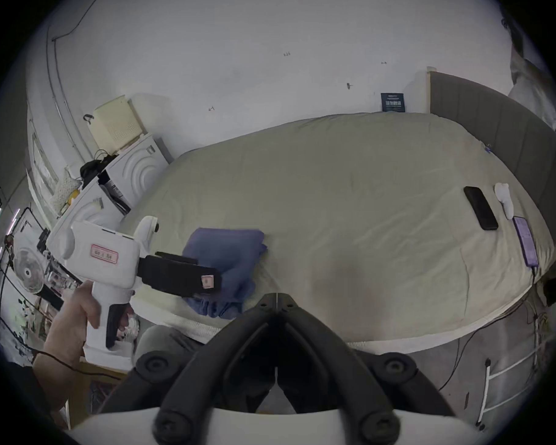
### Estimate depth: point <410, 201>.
It's 13.4 in away.

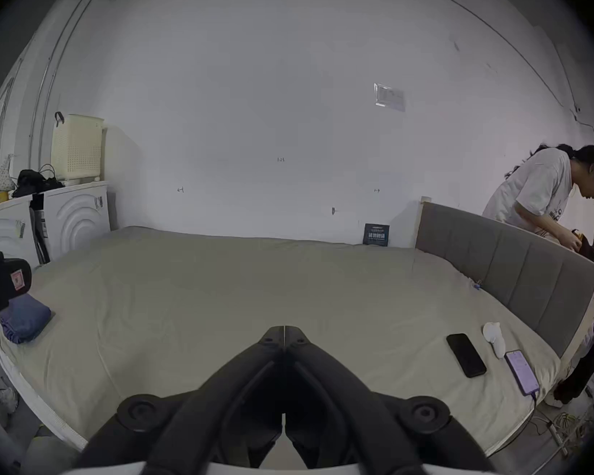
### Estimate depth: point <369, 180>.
It's 47.4 in away.

